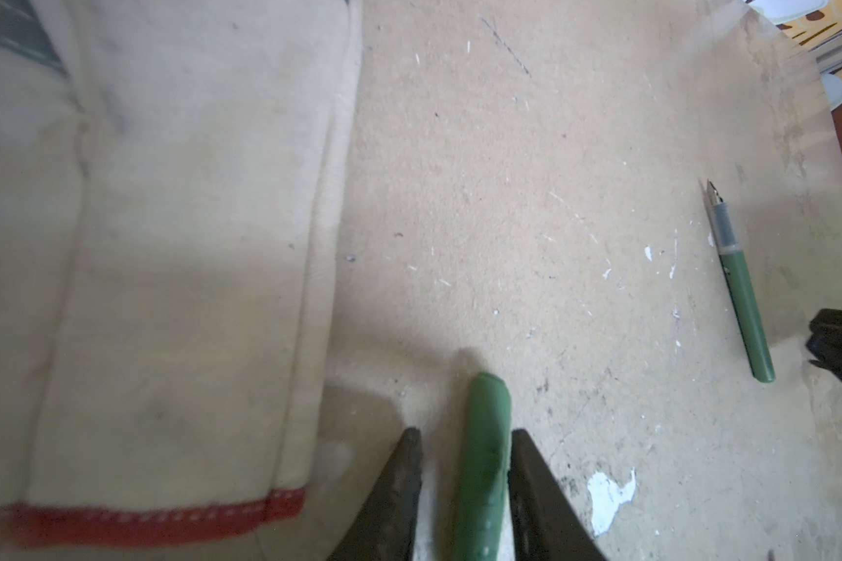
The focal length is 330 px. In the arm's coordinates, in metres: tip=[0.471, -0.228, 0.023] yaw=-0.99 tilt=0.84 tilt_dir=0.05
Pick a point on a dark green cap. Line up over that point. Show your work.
Dark green cap: at (487, 407)
Spot straight below the gripper: (449, 442)
Gap right in the picture ≈ 0.009 m
Gap up in the picture ≈ 0.011 m
Picture right, in the arm's axes = (cos(yaw), sin(yaw)) = (cos(-0.99), sin(-0.99)) = (0.549, -0.836)
Picture up, in the arm's axes = (-sin(yaw), cos(yaw)) = (0.836, 0.549)
Move = gap right · picture right + gap up · picture up = 0.009 · (0.549, -0.836) + 0.011 · (0.836, 0.549) = (0.014, -0.001) m
Target = tip + move = (0.471, -0.228) + (0.014, -0.001) = (0.485, -0.229) m
Distance to move = √(0.014² + (-0.001)²) = 0.014 m
Lined up to begin with (within 0.02 m)? 0.014 < 0.02, so yes
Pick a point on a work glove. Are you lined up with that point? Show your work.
Work glove: at (174, 228)
Spot straight below the gripper: (449, 442)
Gap right in the picture ≈ -0.071 m
Gap up in the picture ≈ 0.050 m
Picture right, in the arm's axes = (cos(yaw), sin(yaw)) = (cos(-0.99), sin(-0.99)) = (0.549, -0.836)
Picture up, in the arm's axes = (-sin(yaw), cos(yaw)) = (0.836, 0.549)
Move = gap right · picture right + gap up · picture up = -0.071 · (0.549, -0.836) + 0.050 · (0.836, 0.549) = (0.003, 0.087) m
Target = tip + move = (0.471, -0.228) + (0.003, 0.087) = (0.474, -0.141) m
Distance to move = √(0.003² + 0.087²) = 0.087 m
Lined up (within 0.02 m)? 0.087 ≥ 0.02, so no
